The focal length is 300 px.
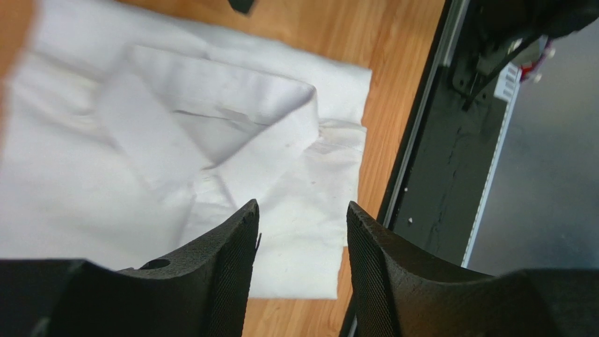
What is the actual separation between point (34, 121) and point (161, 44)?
11.5cm

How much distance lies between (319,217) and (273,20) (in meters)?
0.194

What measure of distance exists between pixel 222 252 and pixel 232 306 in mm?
20

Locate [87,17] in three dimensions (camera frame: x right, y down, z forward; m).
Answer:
(-0.175, -0.125, 0.242)

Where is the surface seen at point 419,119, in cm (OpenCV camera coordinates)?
(13.8, -6.2, 36.2)

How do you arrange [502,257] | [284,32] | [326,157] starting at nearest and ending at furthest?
1. [326,157]
2. [284,32]
3. [502,257]

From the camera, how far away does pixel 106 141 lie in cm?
24.5

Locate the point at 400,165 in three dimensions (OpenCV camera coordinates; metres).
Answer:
(0.113, -0.006, 0.356)

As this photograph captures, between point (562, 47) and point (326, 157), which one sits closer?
point (326, 157)

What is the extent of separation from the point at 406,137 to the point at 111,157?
30.0 centimetres

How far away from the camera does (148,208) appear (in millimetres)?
247

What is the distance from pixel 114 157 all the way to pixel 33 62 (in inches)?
3.59

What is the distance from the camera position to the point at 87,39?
0.244m

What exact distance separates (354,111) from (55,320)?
0.307 m

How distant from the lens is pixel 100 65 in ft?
0.810

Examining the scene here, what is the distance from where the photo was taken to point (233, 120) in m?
0.253

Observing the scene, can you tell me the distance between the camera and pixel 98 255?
24.4cm

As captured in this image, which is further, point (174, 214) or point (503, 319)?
point (174, 214)

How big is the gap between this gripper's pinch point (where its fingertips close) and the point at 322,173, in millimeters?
124

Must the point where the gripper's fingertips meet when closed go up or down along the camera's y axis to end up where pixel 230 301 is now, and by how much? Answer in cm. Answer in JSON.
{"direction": "down", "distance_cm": 2.0}

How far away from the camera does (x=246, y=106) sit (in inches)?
10.01

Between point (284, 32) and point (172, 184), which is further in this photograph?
point (284, 32)

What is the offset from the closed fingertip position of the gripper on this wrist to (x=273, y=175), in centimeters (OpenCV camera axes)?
(-2.5, -1.5, 11.0)

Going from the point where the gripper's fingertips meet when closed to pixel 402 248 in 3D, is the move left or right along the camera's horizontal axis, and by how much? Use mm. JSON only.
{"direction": "right", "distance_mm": 30}

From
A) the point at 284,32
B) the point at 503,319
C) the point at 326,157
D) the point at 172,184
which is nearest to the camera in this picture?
the point at 503,319

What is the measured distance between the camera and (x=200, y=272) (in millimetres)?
67

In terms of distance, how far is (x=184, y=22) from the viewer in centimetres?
26.0
